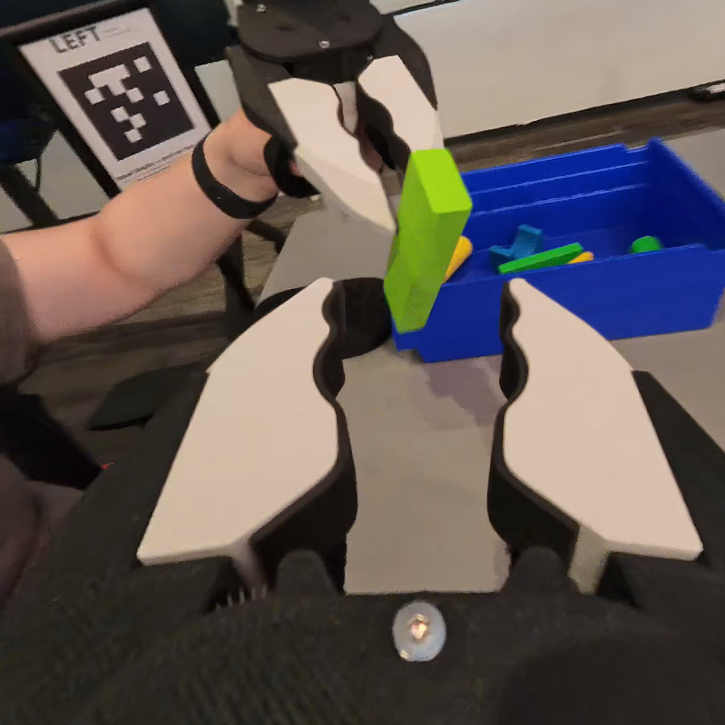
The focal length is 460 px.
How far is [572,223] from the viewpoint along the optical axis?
0.511 metres

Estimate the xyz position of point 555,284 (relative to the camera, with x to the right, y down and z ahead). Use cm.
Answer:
(15.9, -6.5, 35.1)

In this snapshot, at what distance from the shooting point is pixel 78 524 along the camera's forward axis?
0.075 meters

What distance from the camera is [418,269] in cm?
17.6

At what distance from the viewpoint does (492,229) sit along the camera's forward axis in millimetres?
536

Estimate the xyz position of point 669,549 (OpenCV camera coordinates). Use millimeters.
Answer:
(42, 25, 60)

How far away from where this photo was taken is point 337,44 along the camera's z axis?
210 millimetres

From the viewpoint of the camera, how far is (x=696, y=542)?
0.197 feet

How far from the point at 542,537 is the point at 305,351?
5.8 cm

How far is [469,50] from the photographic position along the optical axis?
7.640 feet

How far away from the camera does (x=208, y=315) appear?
210.0 cm

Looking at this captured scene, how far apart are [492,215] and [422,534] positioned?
367mm

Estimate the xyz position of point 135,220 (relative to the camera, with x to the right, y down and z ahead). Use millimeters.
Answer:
(-184, -123, 404)

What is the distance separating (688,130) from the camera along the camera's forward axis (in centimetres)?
203.4
